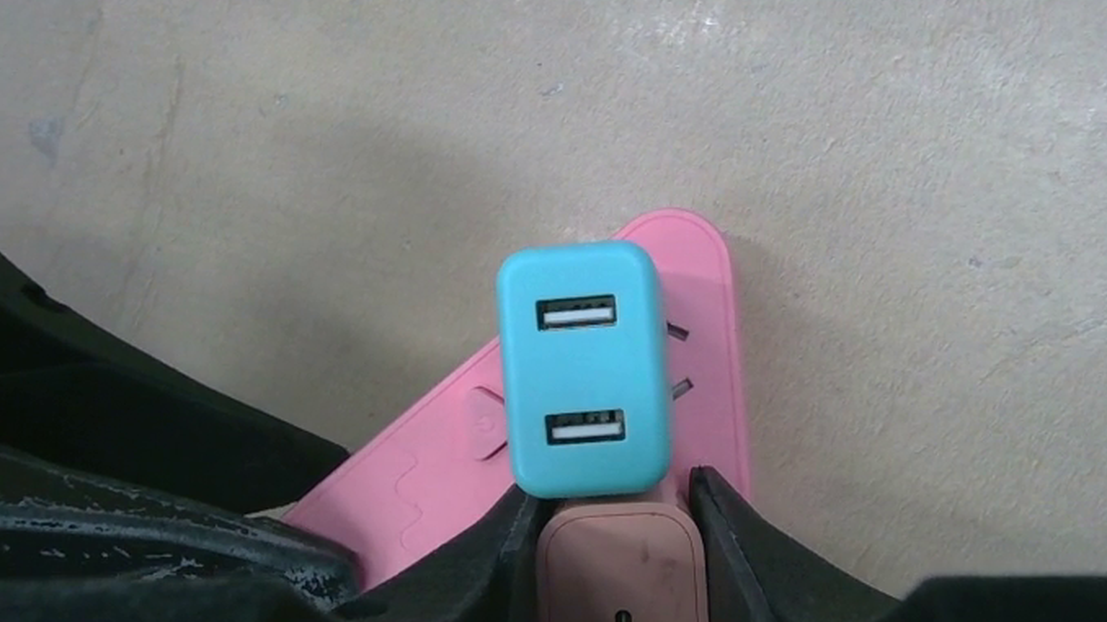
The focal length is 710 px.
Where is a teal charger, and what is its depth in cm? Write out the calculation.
Pixel: (582, 369)
Edge pixels: (574, 245), (596, 495)
Size in the image = sqrt((596 - 574)^2 + (495 - 245)^2) = 251 px
True size ≈ 3.9 cm
Distance = focal length * true size / size in the image = 710 * 3.9 / 251 = 11.0 cm
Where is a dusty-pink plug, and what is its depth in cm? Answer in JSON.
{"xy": [622, 606], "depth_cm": 11.3}
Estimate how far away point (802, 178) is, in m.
0.176
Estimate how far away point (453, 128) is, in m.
0.201
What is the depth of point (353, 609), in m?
0.073
